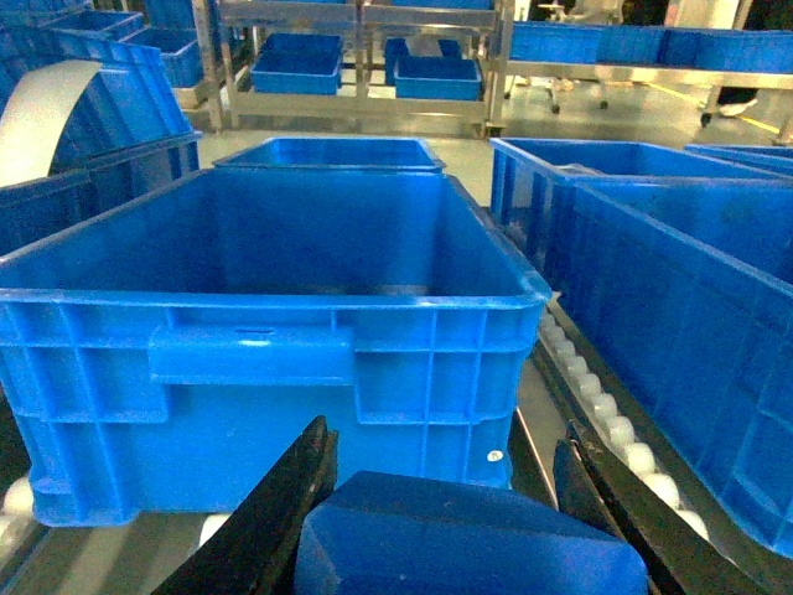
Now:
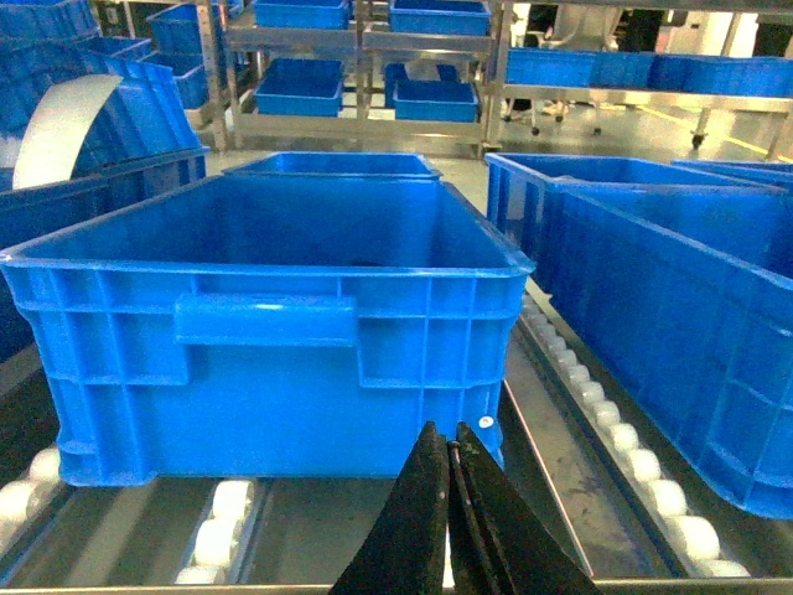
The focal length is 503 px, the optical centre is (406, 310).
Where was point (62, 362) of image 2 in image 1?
[28, 399]
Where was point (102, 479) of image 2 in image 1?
[79, 518]
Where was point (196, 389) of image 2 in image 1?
[177, 425]
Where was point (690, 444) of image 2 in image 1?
[713, 472]
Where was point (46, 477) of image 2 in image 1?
[22, 511]
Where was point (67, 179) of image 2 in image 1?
[45, 175]
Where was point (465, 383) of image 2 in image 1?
[472, 418]
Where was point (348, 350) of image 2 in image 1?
[344, 387]
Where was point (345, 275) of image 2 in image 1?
[339, 308]
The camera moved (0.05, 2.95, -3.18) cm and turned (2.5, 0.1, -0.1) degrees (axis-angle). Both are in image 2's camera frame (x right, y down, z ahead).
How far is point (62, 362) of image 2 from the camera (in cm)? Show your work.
Same point in image 1: (28, 399)
Lens distortion: small
Without the rotation = (28, 399) rotated by (-2.5, -0.1, 0.1) degrees = (23, 421)
Disparity in y = 421 - 362 = 59 px
Pixels from centre = 421 - 310 = 111 px
Depth = (focal length × move down - pixels from centre × move ahead) / disparity = (503 × 2.95 - 111 × (-3.18)) / 59 = (1483.85 - (-352.98)) / 59 = 1836.83 / 59 = 31.1 cm
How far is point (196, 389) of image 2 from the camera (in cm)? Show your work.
Same point in image 1: (177, 425)
Lens distortion: small
Without the rotation = (177, 425) rotated by (-2.5, -0.1, 0.1) degrees = (173, 448)
Disparity in y = 448 - 389 = 59 px
Pixels from centre = 448 - 310 = 138 px
Depth = (focal length × move down - pixels from centre × move ahead) / disparity = (503 × 2.95 - 138 × (-3.18)) / 59 = (1483.85 - (-438.84)) / 59 = 1922.69 / 59 = 32.6 cm
